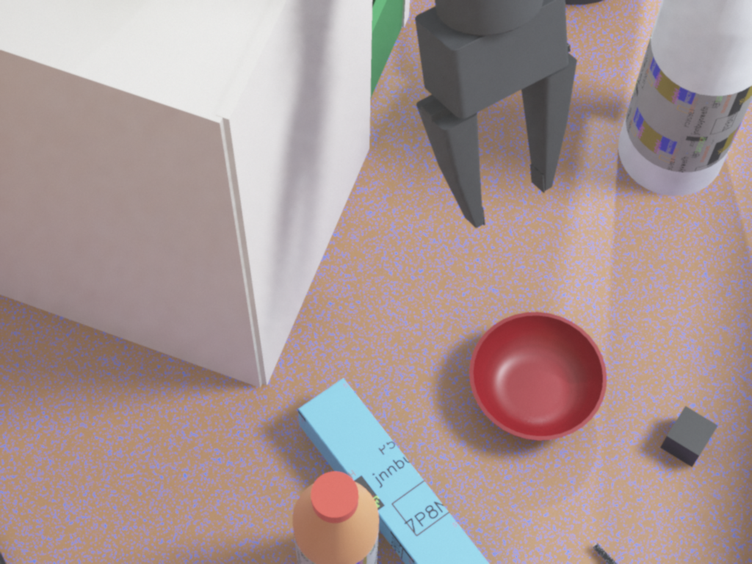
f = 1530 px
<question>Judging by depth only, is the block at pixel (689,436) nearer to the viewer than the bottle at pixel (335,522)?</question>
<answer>No.</answer>
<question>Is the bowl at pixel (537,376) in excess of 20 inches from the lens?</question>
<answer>Yes.</answer>
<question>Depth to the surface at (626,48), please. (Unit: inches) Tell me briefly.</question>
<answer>Around 52.1 inches.</answer>
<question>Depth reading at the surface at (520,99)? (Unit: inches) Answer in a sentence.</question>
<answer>It's roughly 51.2 inches from the lens.</answer>
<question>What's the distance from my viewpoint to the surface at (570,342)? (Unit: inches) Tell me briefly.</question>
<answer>Maybe 46.7 inches.</answer>
